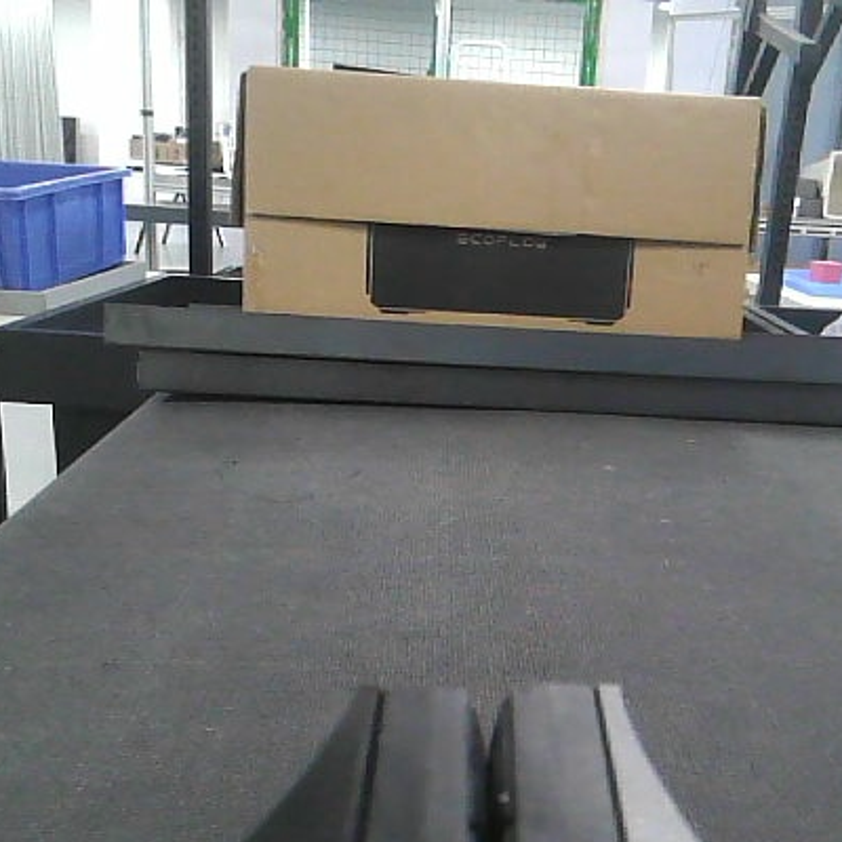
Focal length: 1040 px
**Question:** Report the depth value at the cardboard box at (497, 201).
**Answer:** 91.8 cm

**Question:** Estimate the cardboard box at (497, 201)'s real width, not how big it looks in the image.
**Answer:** 20.7 cm

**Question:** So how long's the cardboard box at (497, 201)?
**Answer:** 45.3 cm

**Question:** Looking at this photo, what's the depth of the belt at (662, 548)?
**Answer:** 63.9 cm

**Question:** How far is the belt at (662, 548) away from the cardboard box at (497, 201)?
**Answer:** 40.8 cm

